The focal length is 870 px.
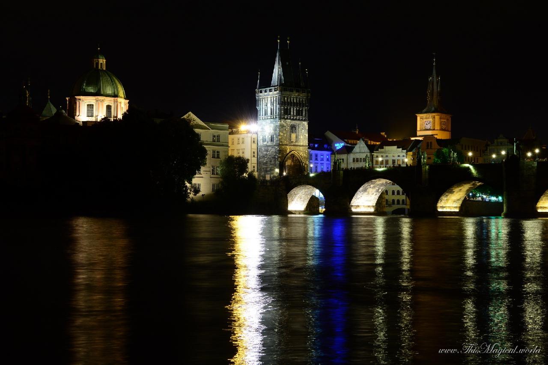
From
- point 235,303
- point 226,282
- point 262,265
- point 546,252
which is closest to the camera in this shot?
point 235,303

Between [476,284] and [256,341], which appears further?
[476,284]

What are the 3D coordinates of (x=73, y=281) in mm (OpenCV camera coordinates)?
(-6340, 3133, 27469)

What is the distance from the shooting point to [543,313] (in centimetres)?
2111

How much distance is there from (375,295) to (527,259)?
50.2 feet

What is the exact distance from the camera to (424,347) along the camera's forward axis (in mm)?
17016

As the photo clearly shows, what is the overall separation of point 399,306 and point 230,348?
6708 mm

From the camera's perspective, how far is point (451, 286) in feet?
87.9

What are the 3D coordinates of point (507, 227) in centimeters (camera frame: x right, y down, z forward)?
(1883, 363, 7006)

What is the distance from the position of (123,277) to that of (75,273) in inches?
87.9

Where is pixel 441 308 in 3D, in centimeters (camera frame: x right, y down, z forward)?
(423, 317, 2186)

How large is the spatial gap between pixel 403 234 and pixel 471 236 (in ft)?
16.5

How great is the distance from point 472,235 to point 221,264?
27.9 m

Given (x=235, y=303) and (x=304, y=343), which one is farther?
(x=235, y=303)

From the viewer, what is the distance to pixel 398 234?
60.2 meters

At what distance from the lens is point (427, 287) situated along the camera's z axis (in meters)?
26.3

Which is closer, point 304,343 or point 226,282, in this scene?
point 304,343

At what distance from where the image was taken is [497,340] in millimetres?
17641

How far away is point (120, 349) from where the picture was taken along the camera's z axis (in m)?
16.8

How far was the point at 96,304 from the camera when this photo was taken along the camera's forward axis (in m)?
22.4

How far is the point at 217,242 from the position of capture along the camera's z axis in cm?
4775

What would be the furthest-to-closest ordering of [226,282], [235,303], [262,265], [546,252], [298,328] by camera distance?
[546,252], [262,265], [226,282], [235,303], [298,328]

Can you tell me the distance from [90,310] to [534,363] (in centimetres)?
1083
